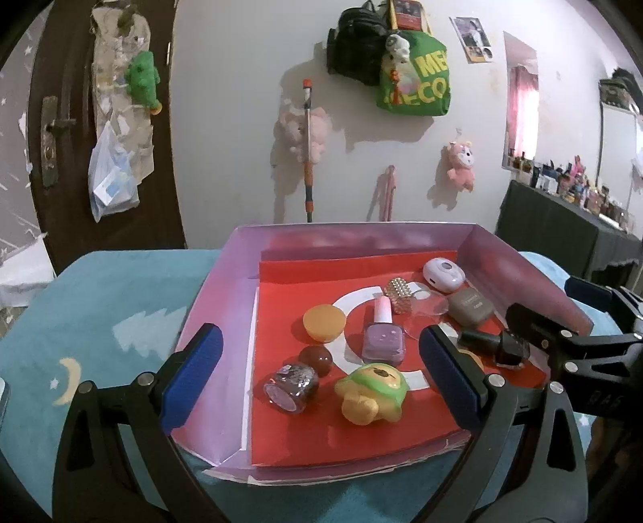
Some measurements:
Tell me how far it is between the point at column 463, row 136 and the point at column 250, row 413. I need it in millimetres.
1356 mm

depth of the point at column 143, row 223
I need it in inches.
33.6 in

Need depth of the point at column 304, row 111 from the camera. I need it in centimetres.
87.4 cm

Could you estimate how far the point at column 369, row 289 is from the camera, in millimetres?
276 mm

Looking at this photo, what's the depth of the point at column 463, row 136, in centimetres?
99.2 cm

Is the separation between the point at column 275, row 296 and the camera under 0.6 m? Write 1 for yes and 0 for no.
1

